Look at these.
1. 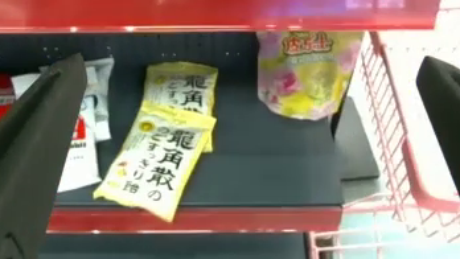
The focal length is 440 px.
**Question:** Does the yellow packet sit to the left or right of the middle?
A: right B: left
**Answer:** B: left

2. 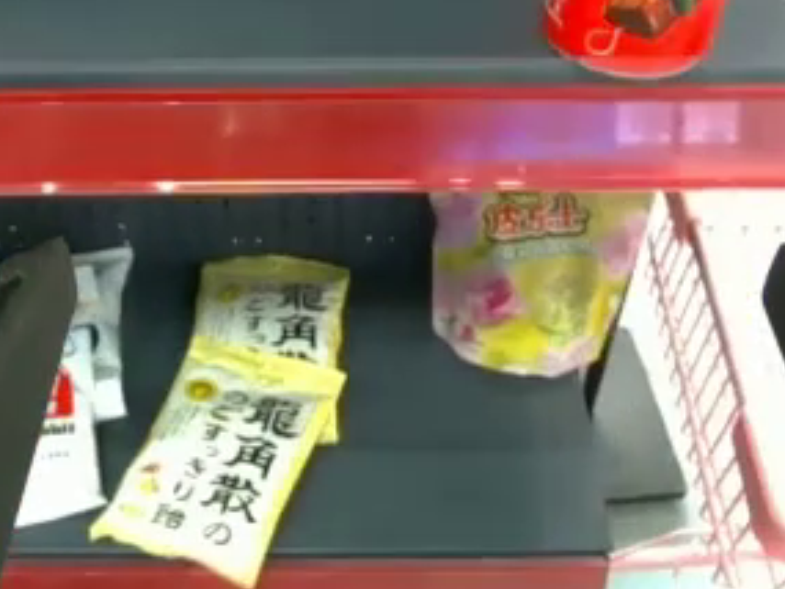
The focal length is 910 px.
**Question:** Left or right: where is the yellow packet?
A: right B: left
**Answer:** B: left

